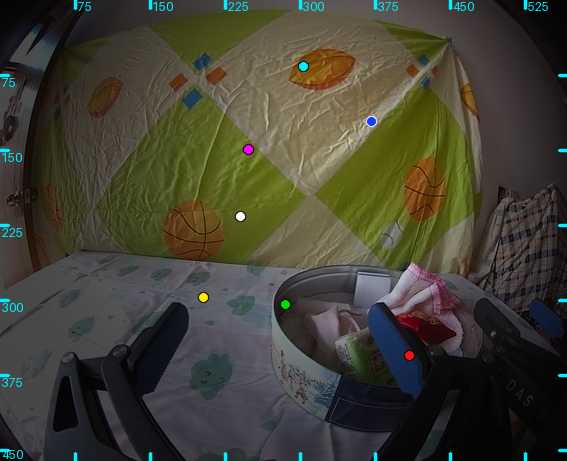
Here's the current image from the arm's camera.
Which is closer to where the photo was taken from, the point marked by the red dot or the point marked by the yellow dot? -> From the camera's viewpoint, the closer of the point marked by the red dot and the point marked by the yellow dot is the point marked by the red dot.
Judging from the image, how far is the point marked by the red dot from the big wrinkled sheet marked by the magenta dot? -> The point marked by the red dot and the big wrinkled sheet marked by the magenta dot sit about 0.419 m from each other.
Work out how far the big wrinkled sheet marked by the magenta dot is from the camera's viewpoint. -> From the viewpoint of this photo, the big wrinkled sheet marked by the magenta dot is 0.399 m away.
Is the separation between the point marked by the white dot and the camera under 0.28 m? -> No.
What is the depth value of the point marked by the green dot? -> The camera is separated from the point marked by the green dot by 0.281 m.
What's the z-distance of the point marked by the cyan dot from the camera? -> The point marked by the cyan dot has a depth from the camera of 0.348 m.
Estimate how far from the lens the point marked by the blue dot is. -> From where the picture was taken, the point marked by the blue dot is about 0.381 m away.
